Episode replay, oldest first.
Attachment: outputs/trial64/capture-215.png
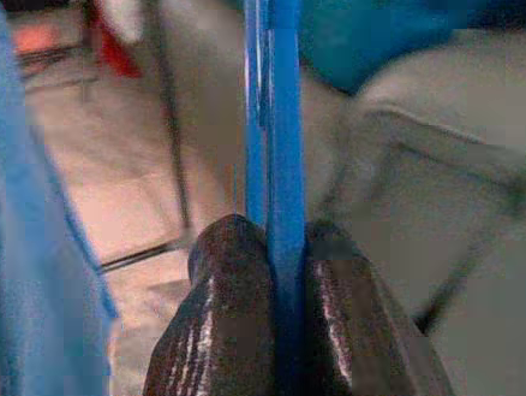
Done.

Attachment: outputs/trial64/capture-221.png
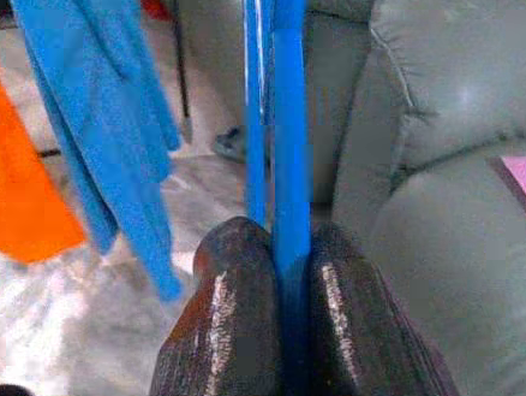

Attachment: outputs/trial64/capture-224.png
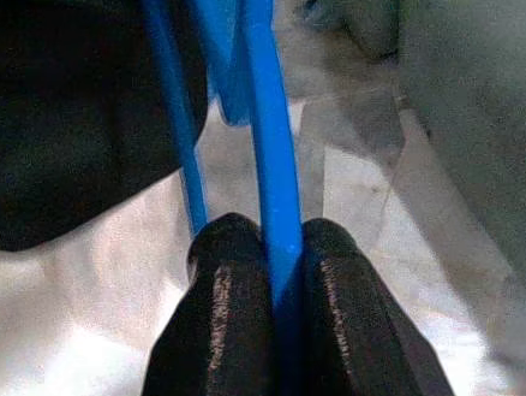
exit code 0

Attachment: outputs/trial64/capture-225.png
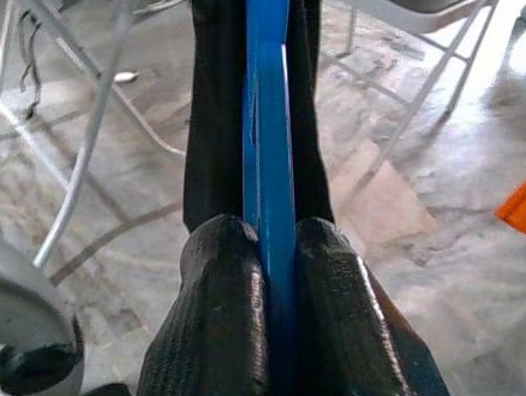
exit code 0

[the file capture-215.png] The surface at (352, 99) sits 60.3 cm from the camera.
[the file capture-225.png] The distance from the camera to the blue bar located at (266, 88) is 9.6 cm.
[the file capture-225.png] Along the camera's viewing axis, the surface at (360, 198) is 113.2 cm out.
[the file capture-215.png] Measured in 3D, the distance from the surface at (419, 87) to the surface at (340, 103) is 11.9 cm.
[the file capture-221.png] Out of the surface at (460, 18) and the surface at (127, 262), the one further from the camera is the surface at (127, 262).
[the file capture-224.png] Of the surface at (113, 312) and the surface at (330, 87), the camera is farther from the surface at (330, 87).
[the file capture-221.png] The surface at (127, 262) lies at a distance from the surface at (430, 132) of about 61.7 cm.
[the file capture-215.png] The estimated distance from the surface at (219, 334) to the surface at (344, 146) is 56.3 cm.
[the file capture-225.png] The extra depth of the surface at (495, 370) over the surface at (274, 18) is 78.9 cm.
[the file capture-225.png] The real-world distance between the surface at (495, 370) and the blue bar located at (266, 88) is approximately 96.2 cm.
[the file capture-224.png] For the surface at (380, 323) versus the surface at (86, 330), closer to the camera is the surface at (380, 323).
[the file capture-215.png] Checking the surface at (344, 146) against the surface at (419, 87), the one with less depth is the surface at (419, 87).
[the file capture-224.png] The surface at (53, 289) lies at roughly 88.8 cm from the camera.
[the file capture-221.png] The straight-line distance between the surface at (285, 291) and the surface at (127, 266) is 90.3 cm.
